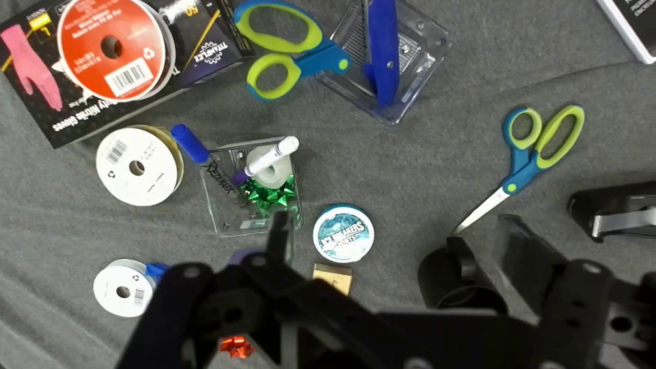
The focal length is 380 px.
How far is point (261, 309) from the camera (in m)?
0.12
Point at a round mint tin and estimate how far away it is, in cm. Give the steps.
Position in the image: (342, 236)
Endpoints: (313, 233), (373, 233)
Apparent span = 373 − 313 = 60 px
Actual span ≈ 7.7 cm
Distance = focal length × actual span ÷ apparent span = 380 × 7.7 ÷ 60 = 48.8 cm
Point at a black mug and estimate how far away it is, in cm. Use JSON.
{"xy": [456, 286], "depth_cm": 40.9}
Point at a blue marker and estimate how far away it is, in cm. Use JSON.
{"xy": [185, 137], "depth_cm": 34.0}
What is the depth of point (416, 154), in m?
0.46
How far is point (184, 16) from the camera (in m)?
0.37
